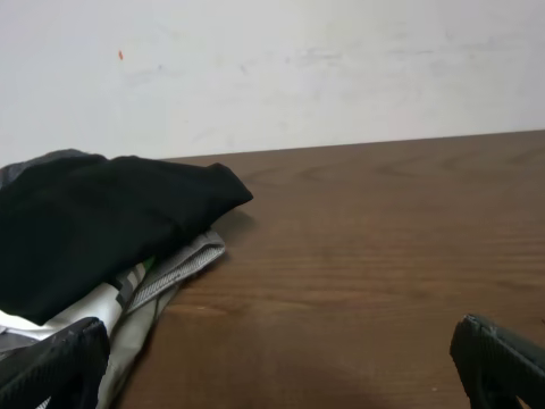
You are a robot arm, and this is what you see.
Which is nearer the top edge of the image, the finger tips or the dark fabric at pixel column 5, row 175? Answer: The dark fabric at pixel column 5, row 175
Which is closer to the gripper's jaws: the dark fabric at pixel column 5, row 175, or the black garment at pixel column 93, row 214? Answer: The black garment
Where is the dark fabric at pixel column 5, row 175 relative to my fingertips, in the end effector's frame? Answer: Left: 27.1 cm, then down: 5.9 cm, then forward: 26.2 cm
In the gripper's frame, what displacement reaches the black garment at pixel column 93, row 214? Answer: Left: 14.8 cm, then down: 6.2 cm, then forward: 18.5 cm
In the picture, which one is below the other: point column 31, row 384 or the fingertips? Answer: Point column 31, row 384
